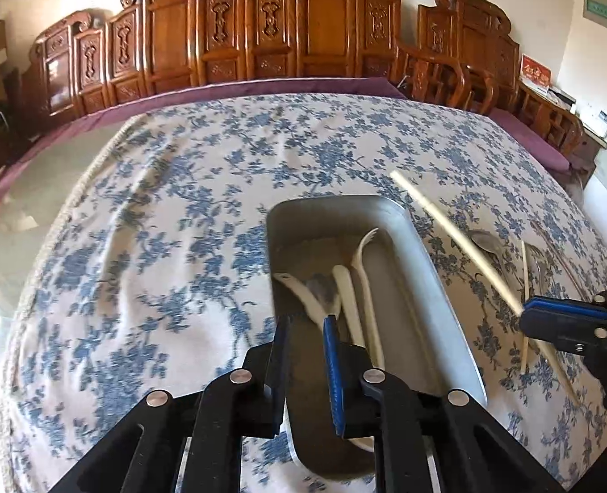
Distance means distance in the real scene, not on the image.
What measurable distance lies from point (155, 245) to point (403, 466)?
0.294 m

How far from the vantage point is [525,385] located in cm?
16.9

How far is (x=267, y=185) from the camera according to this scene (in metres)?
0.334

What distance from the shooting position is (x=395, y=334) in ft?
0.692

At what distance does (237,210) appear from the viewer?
305 millimetres

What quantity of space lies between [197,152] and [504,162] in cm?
58.4

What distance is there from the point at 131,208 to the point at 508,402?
463 mm

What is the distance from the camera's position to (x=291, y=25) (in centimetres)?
91.7

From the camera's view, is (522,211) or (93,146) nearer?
(522,211)

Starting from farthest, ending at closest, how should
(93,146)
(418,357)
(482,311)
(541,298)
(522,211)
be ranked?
(93,146), (522,211), (482,311), (418,357), (541,298)

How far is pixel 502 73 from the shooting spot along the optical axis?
1.017 m

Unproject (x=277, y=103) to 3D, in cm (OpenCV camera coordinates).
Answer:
(-5.7, -30.6, 52.9)

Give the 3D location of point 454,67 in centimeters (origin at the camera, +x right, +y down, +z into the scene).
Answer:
(47.2, -57.4, 63.8)

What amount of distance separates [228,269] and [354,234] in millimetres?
127

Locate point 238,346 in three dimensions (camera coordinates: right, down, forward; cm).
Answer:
(-5.1, 7.8, 20.1)

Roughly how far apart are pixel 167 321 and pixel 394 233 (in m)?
0.222

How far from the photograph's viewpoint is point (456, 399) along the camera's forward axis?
6.1 cm

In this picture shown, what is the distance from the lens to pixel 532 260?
26.8 centimetres

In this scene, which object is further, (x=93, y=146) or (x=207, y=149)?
(x=93, y=146)

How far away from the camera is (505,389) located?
0.170 m

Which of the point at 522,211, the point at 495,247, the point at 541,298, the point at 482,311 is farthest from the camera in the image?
the point at 522,211

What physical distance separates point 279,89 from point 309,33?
1.200ft

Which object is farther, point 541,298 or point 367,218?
point 367,218
